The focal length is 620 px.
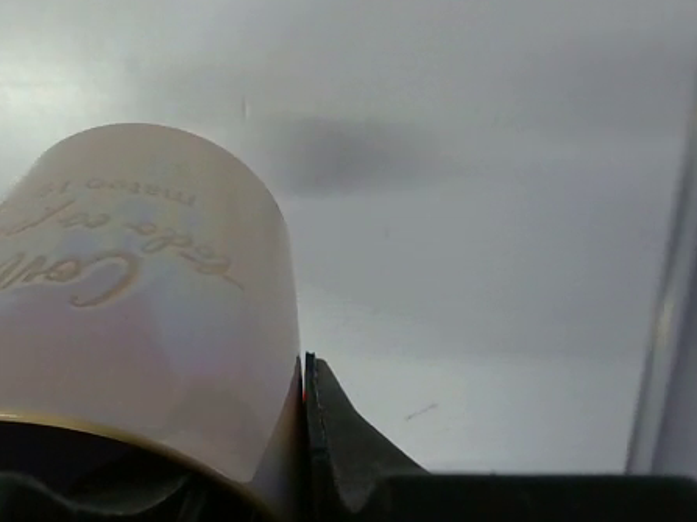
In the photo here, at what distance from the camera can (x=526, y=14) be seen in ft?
0.874

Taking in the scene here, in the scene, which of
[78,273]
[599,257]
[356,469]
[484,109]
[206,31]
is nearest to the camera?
[356,469]

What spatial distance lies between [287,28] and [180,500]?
0.228m

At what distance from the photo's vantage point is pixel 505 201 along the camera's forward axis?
0.290 meters

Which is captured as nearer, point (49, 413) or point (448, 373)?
point (49, 413)

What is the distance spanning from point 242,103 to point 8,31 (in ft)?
0.327

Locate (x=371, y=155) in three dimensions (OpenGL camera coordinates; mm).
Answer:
(10, 47, -277)

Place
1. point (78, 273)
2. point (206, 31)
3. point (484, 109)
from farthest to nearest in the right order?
point (484, 109)
point (206, 31)
point (78, 273)

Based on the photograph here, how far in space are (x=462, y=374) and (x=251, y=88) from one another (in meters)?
0.173

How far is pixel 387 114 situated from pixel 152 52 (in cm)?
10.3

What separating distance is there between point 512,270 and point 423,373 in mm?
67

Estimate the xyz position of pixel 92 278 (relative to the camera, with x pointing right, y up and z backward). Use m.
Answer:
(-0.046, -0.003, -0.107)

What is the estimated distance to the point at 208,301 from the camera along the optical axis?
11.5 cm

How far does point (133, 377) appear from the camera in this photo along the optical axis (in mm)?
90

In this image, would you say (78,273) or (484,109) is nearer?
(78,273)

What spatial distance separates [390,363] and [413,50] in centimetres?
14.7

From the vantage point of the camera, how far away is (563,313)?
311 millimetres

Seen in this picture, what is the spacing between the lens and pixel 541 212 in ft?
0.963

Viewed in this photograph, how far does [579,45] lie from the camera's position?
273 millimetres

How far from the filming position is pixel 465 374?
0.316 m

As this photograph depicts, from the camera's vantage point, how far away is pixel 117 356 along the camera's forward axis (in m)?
0.093

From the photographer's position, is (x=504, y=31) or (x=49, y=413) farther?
(x=504, y=31)

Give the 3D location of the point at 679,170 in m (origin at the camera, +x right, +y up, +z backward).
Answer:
(0.151, 0.041, -0.294)
